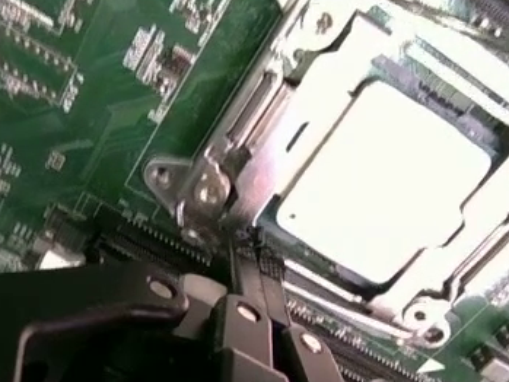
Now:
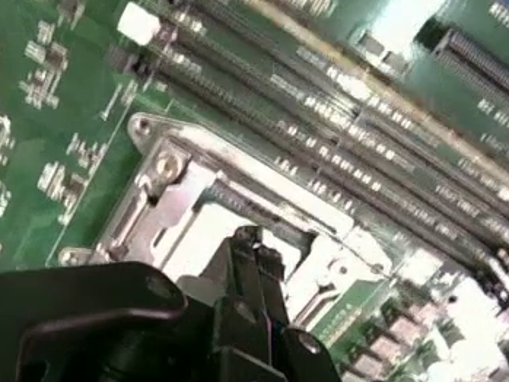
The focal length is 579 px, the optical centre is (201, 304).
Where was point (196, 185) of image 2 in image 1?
[357, 56]
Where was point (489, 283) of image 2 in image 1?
out of view
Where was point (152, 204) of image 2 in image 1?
[291, 86]
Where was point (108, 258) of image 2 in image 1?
[217, 169]
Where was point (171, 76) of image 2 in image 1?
out of view
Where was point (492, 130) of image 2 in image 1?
out of view
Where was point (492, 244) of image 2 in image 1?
out of view
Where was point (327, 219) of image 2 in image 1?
out of view
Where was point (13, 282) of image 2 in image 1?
on the gripper
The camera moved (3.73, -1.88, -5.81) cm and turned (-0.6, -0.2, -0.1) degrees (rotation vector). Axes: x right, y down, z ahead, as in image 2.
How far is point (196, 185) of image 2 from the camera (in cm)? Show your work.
Same point in image 1: (357, 56)
Lens distortion: small
Without the rotation = (357, 56) rotated by (0.6, 0.2, 0.1) degrees = (360, 49)
Parallax in x = 360 - 196 = 164 px
Pixels from centre = 360 - 201 = 159 px
Depth = (focal length * move right - pixels from centre * move ahead) / parallax = (579 * 3.73 - 159 * (-5.81)) / 164 = (2159.67 - (-923.79)) / 164 = 3083.46 / 164 = 18.8 cm
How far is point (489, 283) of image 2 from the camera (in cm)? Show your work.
Same point in image 1: out of view, so can't triangulate
Depth by eye: about 19.5 cm
